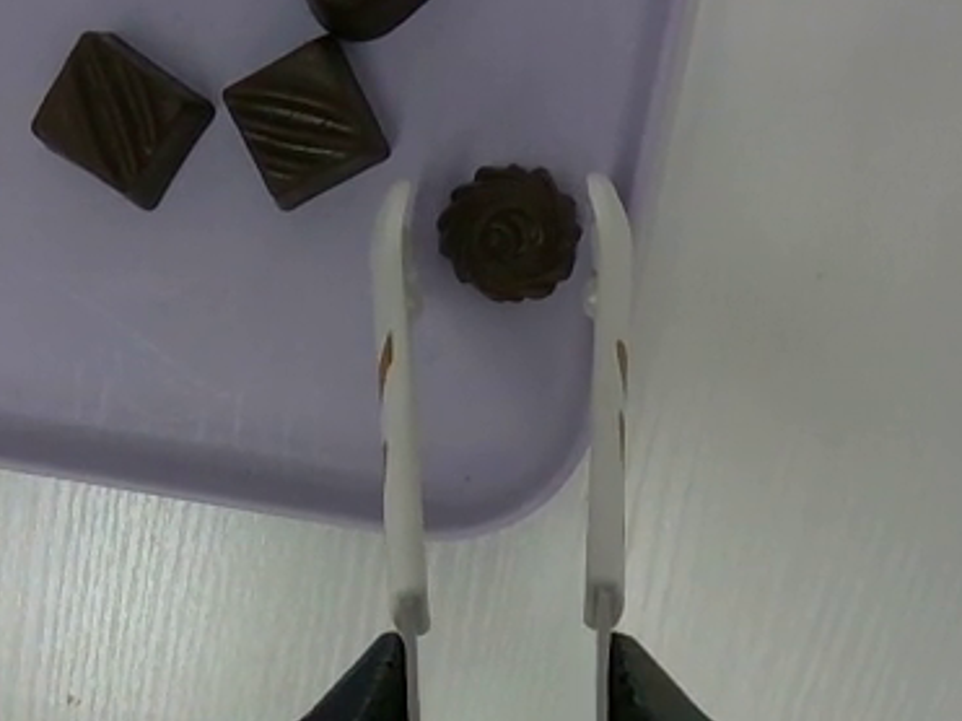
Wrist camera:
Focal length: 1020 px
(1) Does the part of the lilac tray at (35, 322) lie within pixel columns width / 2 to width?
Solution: no
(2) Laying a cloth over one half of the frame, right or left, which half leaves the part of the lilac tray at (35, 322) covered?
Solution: left
